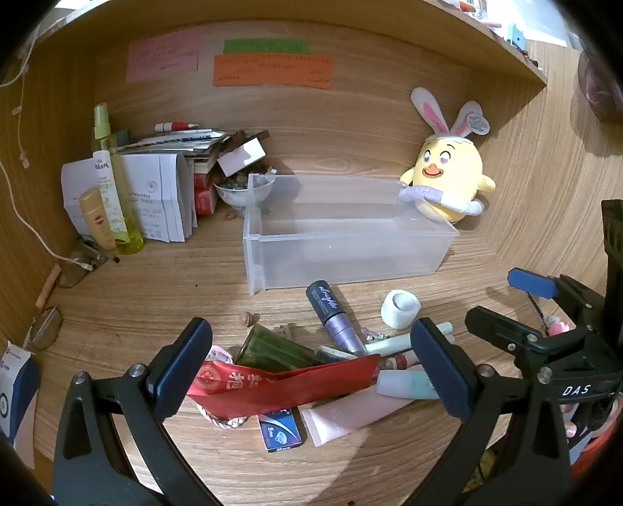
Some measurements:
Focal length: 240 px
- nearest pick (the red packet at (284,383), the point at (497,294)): The red packet at (284,383).
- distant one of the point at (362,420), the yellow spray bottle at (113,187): The yellow spray bottle at (113,187).
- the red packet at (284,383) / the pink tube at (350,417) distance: 3 inches.
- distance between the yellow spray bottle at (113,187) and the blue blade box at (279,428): 13 inches.
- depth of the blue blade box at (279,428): 6 inches.
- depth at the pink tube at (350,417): 6 inches.
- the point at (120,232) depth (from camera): 10 inches.
